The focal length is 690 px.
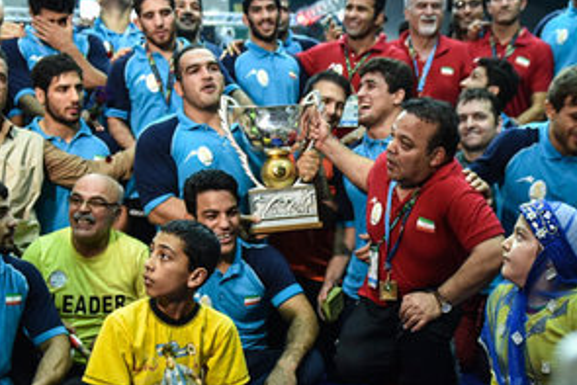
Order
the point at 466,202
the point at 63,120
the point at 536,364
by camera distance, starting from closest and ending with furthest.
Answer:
the point at 536,364
the point at 466,202
the point at 63,120

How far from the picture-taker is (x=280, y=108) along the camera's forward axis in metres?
3.66

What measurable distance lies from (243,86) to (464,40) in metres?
1.97

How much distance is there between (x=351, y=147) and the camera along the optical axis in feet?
14.7

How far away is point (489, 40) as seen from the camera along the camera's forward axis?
17.3 feet

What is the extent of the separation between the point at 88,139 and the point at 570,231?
2922 mm

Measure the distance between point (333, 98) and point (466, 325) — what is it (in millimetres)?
1627

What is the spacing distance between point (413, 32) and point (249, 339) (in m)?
2.52

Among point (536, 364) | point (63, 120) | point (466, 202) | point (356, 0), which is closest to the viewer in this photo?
point (536, 364)

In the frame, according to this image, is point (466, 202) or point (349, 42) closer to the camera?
point (466, 202)

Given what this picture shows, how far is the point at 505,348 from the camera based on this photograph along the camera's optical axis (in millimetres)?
2509

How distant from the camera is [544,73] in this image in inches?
196

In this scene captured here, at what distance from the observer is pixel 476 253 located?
340 cm

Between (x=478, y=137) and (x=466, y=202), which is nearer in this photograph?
(x=466, y=202)

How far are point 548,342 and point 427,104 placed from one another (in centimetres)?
151

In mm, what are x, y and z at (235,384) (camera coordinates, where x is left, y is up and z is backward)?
(214, -779, -2745)

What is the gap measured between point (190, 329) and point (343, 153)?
1.68 m

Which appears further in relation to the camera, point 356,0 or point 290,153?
point 356,0

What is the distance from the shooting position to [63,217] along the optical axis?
3.99m

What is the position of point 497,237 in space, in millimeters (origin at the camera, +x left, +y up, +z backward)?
(-1033, -226, -3402)

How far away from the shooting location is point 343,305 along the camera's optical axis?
4.15m

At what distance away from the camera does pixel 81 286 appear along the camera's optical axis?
11.3 ft

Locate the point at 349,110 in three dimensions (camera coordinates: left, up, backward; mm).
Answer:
(-386, 512, -4464)
